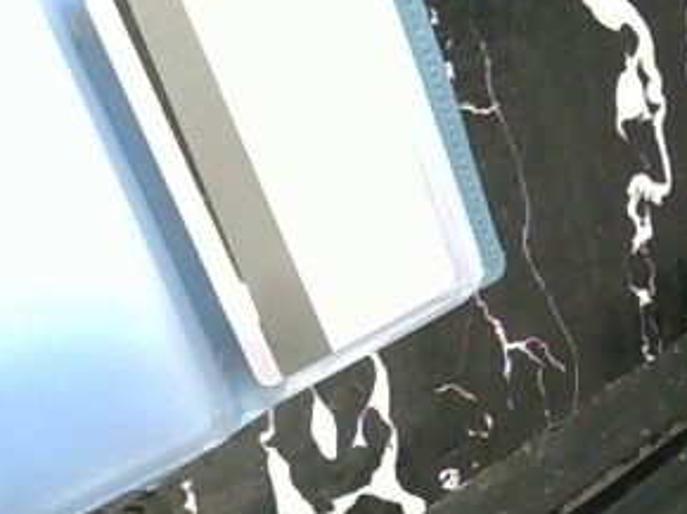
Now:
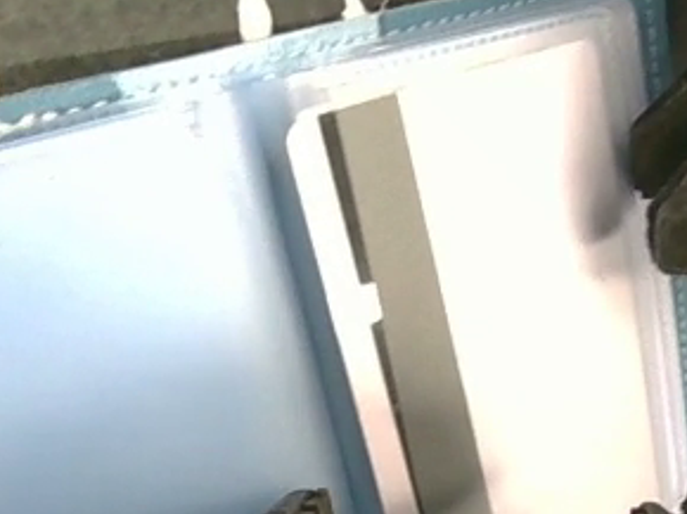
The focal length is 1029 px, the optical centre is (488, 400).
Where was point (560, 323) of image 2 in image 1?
[330, 135]
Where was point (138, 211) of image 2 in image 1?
out of view
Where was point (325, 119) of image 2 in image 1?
out of view
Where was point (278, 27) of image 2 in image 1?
out of view
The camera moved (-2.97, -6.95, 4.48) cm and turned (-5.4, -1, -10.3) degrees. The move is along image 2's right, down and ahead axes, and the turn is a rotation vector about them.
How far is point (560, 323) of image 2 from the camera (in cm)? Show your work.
In image 1: (330, 135)
Lens distortion: small
With the camera's turn undone = (330, 135) rotated by (5.4, 1, 10.3) degrees = (404, 6)
Parallax in y = 6 − 323 = -317 px
Pixels from centre = 6 − 400 = -394 px
Depth = (focal length × move down − pixels from centre × move ahead) ÷ parallax = (1029 × (-6.95) − (-394) × 4.48) ÷ (-317) = (-7151.55 − (-1765.12)) ÷ (-317) = -5386.43 ÷ (-317) = 17.0 cm
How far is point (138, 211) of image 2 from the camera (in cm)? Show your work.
In image 1: out of view, so can't triangulate
Estimated depth ≈ 13.0 cm
